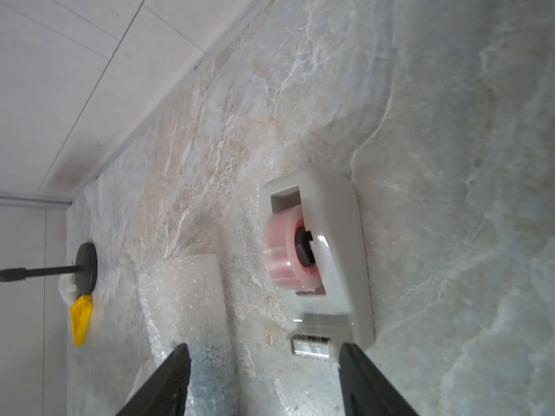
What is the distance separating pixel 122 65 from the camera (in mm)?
330

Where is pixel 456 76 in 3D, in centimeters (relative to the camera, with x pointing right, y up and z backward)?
(10.7, 7.3, -14.8)

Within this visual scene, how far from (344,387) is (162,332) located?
18.2cm

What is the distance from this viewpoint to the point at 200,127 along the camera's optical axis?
30.3 centimetres

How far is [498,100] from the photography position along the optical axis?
0.137 metres

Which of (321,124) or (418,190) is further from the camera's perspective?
(321,124)

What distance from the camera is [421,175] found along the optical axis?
154mm

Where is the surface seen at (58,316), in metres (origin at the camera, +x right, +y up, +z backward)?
(-0.683, -0.315, -0.677)

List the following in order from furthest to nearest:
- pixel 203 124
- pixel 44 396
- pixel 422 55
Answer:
pixel 44 396
pixel 203 124
pixel 422 55

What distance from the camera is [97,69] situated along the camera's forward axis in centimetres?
32.9

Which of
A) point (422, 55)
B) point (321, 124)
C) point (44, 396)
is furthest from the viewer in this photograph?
point (44, 396)

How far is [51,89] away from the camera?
1.145ft

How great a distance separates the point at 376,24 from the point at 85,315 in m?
0.713

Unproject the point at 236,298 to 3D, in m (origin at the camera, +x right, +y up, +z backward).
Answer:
(-0.045, -0.090, -0.243)

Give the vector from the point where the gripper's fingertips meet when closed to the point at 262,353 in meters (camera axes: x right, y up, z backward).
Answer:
(-0.011, -0.076, -0.125)

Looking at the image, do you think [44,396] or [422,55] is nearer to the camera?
[422,55]

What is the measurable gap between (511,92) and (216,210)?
248 mm

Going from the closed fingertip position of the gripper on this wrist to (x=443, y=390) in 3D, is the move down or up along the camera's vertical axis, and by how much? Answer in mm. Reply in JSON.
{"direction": "down", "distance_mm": 46}

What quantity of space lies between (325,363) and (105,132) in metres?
0.534

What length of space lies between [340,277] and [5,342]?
0.954 meters

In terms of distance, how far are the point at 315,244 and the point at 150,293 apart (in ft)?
0.563

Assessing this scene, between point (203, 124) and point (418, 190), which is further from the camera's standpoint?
point (203, 124)

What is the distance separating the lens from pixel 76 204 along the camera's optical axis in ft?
2.120

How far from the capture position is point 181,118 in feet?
1.087

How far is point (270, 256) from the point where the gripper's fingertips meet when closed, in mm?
56

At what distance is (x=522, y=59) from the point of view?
0.133 m

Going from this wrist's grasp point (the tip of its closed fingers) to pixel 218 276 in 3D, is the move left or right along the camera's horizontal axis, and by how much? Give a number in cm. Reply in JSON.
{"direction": "left", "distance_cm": 5.9}
